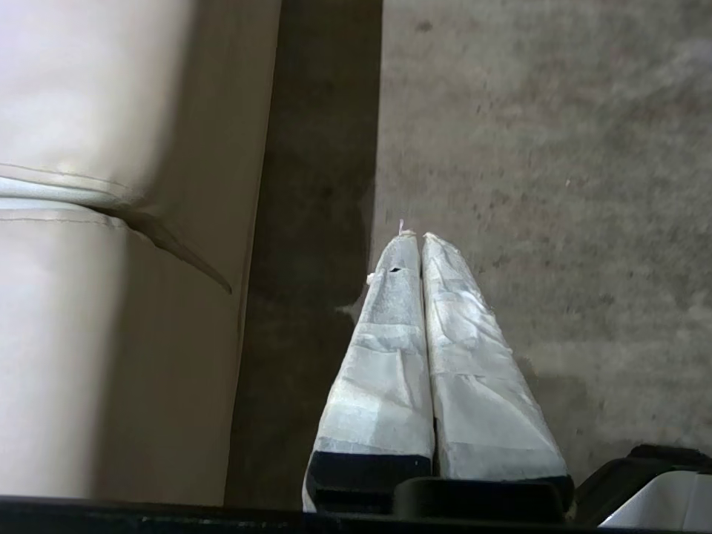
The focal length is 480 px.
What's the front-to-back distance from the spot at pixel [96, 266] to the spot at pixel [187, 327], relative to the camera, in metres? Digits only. 0.099
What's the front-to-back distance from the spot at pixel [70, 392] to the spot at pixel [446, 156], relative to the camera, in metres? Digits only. 0.482
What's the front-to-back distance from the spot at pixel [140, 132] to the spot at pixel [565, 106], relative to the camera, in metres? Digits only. 0.452
